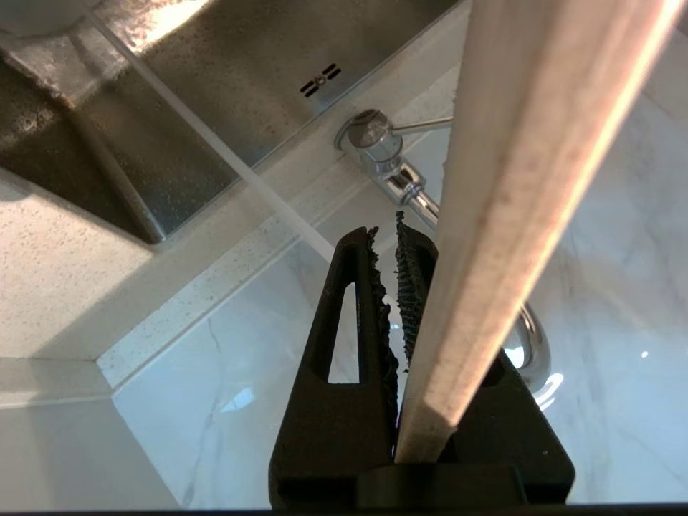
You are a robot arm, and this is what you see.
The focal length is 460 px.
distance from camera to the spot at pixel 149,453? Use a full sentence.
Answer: The spot at pixel 149,453 lies at roughly 526 mm from the camera.
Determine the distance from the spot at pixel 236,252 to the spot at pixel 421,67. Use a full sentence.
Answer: The estimated distance from the spot at pixel 421,67 to the spot at pixel 236,252 is 311 mm.
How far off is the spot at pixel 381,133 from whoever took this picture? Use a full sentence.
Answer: The distance between the lens and the spot at pixel 381,133 is 487 mm.
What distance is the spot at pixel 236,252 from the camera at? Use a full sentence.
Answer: Along the camera's viewing axis, the spot at pixel 236,252 is 565 mm out.
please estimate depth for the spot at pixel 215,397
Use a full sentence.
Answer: The spot at pixel 215,397 sits 533 mm from the camera.
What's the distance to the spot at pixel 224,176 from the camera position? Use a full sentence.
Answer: Judging by eye, the spot at pixel 224,176 is 499 mm from the camera.
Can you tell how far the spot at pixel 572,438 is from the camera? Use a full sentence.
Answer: From the lens, the spot at pixel 572,438 is about 475 mm away.
